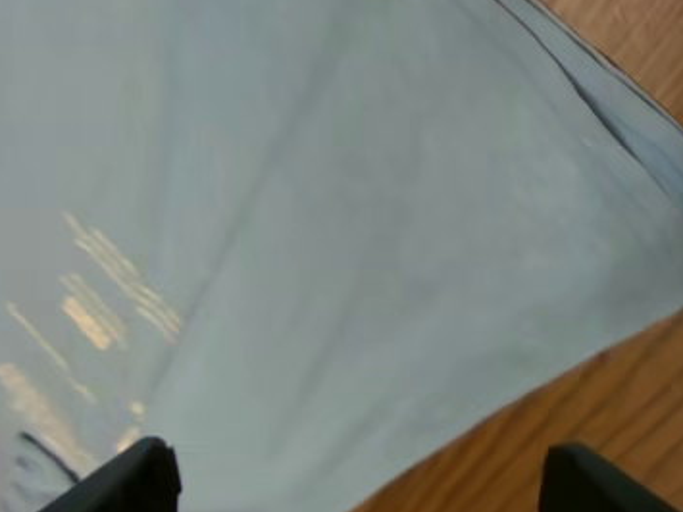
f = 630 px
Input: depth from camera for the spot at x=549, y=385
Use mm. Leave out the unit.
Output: 244
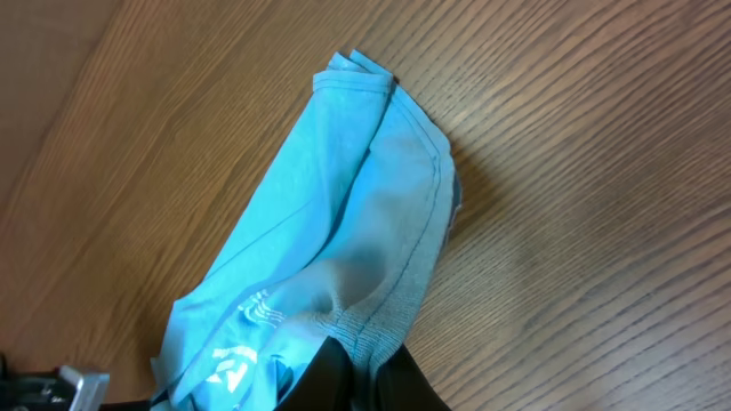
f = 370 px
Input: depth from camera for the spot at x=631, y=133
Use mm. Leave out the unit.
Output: 259
